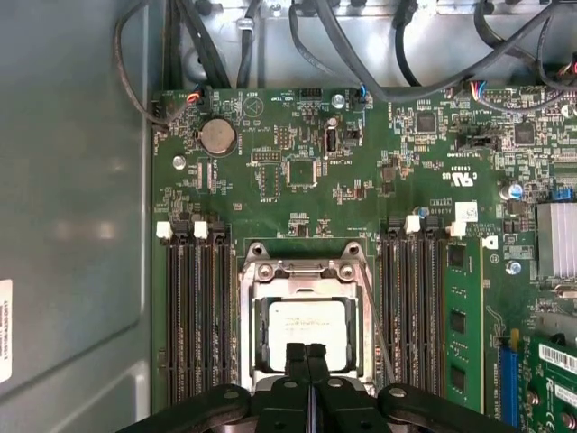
Straight-line distance, the cpu cover @ [304, 270] to the spot at [525, 241]: 0.13 m.
Of the spot at [96, 400] and the spot at [525, 241], the one with the larger depth is the spot at [525, 241].
Seen from the camera, the spot at [323, 309] lies at a depth of 0.20 m.
The estimated distance from the spot at [325, 124] to the spot at [487, 120] is 0.10 m.
